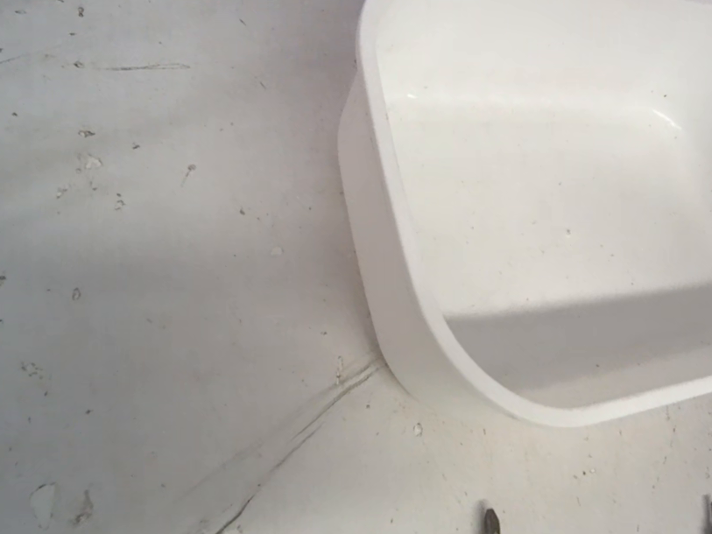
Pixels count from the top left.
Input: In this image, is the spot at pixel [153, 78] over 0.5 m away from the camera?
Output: no
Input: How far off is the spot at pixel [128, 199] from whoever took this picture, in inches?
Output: ~8.6 in
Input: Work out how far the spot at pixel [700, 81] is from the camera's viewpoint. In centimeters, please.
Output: ~30.8 cm
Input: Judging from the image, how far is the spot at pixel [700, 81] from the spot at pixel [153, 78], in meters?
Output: ~0.273 m
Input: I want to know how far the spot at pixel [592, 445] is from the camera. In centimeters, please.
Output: ~24.8 cm
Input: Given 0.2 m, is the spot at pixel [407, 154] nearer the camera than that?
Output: no
